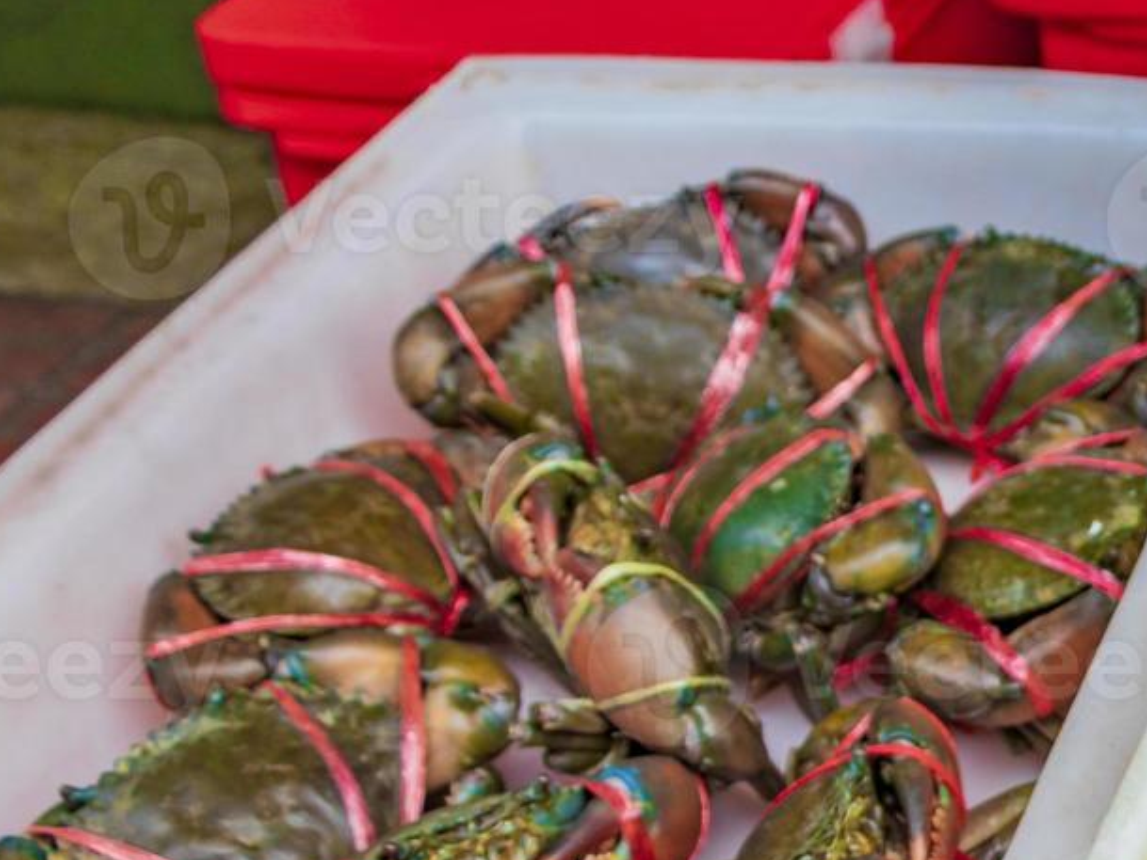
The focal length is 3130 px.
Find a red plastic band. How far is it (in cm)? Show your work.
Position in the image: (748, 330)
Endpoints: (680, 465), (820, 187)
Size in pixels = √((820 - 680)² + (465 - 187)²) = 311 px
True size ≈ 11.3 cm
Depth = focal length · true size / size in pixels = 3130 · 11.3 / 311 = 113.7 cm
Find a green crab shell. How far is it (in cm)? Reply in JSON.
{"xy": [219, 821], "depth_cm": 95.9}
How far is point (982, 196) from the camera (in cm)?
122.6
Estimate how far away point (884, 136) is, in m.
1.226
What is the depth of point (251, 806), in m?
0.964
